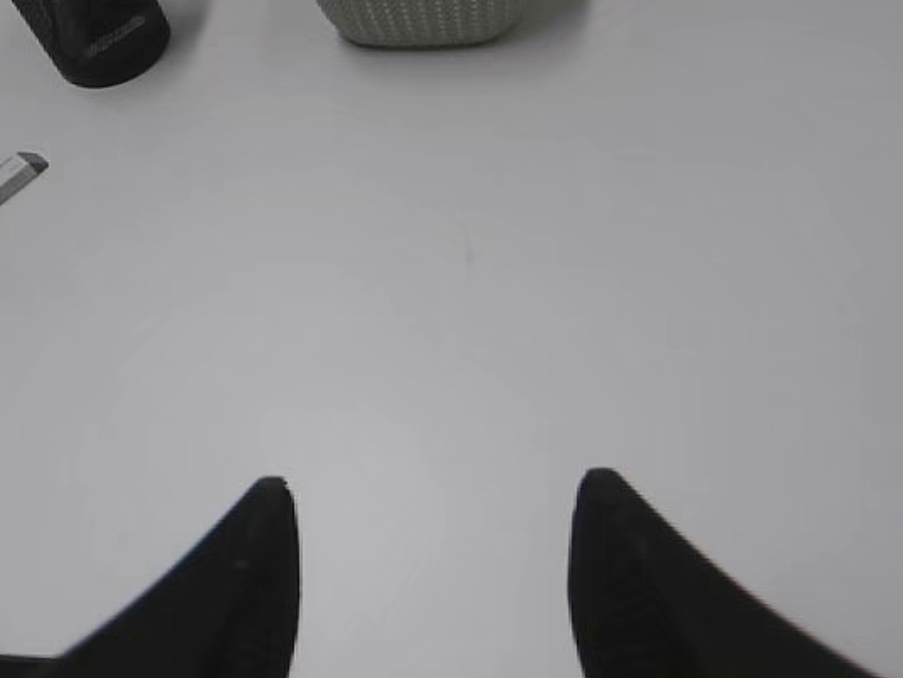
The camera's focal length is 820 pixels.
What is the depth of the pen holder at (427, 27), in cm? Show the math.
Real size ~ 11.0 cm
Edge pixels: (332, 21), (515, 21)
Size in the image = 515 - 332 = 183 px
Distance = focal length * real size / size in the image = 820 * 11.0 / 183 = 49.3 cm
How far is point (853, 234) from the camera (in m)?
0.401
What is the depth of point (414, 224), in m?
0.441
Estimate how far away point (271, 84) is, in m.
0.511
